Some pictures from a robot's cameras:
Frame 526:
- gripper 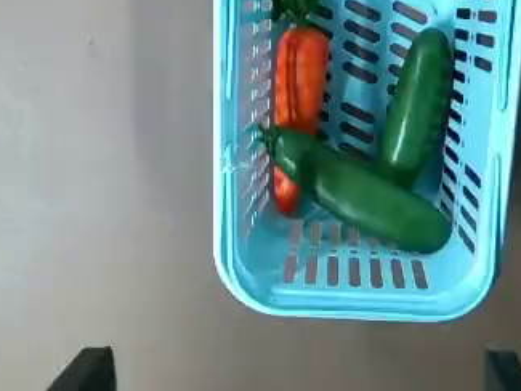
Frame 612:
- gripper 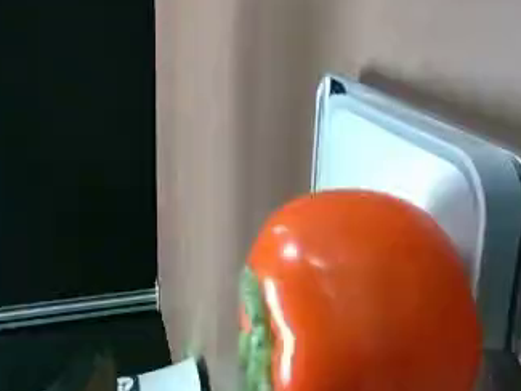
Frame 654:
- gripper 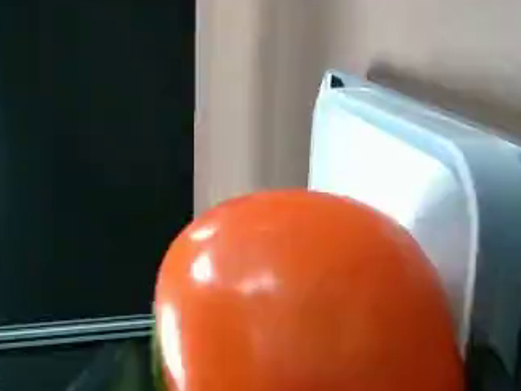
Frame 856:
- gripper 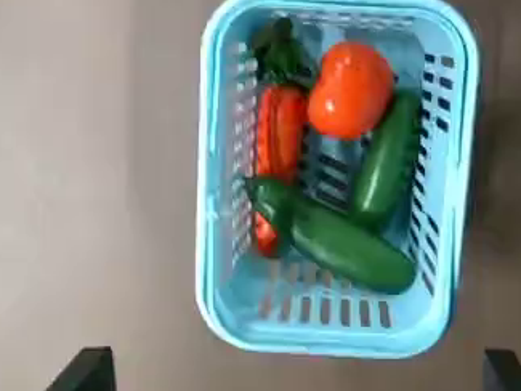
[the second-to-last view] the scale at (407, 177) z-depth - 17.4 centimeters
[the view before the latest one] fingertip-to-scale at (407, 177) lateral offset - 2.8 centimeters to the right
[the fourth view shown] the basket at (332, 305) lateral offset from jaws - 0.3 centimeters to the right
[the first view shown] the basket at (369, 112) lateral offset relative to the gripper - 3.6 centimeters to the right
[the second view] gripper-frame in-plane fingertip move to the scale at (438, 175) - 4.4 centimeters to the right, 3.4 centimeters up
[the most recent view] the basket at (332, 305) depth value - 53.2 centimeters
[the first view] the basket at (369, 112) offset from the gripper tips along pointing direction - 41.2 centimeters
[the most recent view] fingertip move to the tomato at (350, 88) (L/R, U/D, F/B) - 1.8 centimeters to the right, 5.2 centimeters up, 37.1 centimeters forward
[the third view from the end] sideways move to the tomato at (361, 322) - 1.5 centimeters to the right
